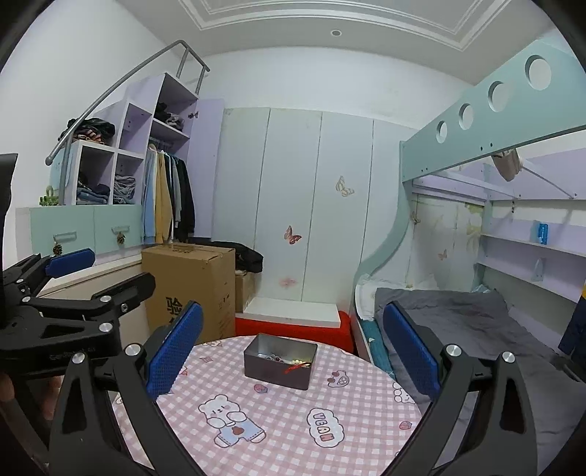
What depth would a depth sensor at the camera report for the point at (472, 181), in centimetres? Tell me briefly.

Roughly 105.2 centimetres.

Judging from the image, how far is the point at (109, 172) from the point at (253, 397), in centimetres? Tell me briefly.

approx 117.1 centimetres

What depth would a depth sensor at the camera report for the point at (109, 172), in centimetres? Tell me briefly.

83.6 centimetres or so.

